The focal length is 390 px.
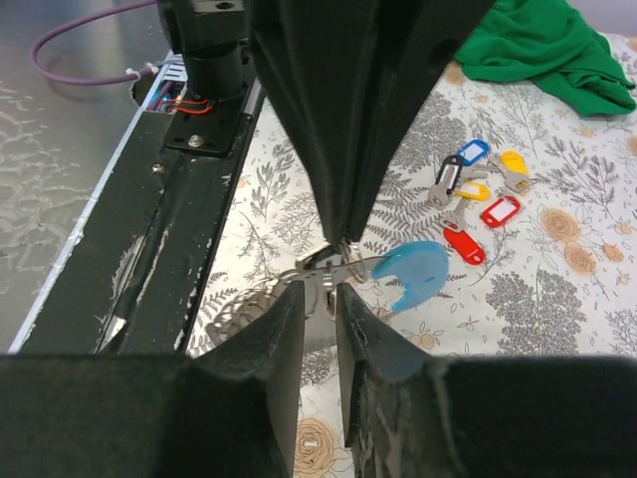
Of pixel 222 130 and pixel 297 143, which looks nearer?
pixel 297 143

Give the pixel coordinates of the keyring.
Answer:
(343, 267)

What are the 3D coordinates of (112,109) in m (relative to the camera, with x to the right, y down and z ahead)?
(-0.239, -0.153, 0.441)

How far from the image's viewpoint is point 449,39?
8.9 cm

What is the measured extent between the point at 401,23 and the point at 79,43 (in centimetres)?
56.8

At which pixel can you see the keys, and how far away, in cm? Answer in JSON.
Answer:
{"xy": [478, 194], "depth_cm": 40.9}

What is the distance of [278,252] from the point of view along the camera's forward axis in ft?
1.192

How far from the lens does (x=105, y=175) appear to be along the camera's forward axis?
39.3cm

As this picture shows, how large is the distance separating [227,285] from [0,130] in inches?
12.31

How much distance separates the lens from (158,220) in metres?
0.371

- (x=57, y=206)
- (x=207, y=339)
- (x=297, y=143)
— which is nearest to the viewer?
(x=297, y=143)

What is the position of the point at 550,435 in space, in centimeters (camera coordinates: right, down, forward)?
(1.8, 1.5, 3.0)

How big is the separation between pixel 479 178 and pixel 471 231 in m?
0.071

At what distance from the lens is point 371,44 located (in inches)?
3.44

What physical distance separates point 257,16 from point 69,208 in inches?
13.60

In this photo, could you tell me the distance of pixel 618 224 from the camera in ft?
1.323

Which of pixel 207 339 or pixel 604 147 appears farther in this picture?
pixel 604 147

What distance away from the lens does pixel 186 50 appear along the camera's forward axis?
0.369 m

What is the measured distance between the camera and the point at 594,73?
1.557 feet
